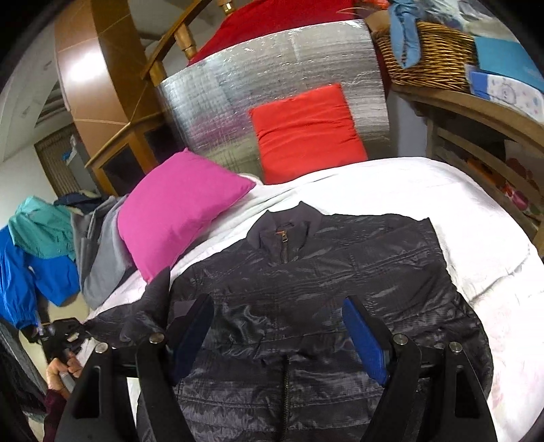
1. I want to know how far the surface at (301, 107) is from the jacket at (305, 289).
75.9 cm
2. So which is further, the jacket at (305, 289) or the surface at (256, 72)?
The surface at (256, 72)
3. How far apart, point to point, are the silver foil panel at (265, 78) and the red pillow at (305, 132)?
34.0 cm
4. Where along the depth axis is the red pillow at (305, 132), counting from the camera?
73.4 cm
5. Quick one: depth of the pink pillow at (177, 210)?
50.7 cm
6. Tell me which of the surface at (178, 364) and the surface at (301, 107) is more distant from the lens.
The surface at (301, 107)
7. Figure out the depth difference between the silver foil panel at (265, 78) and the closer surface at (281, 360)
48.2 cm
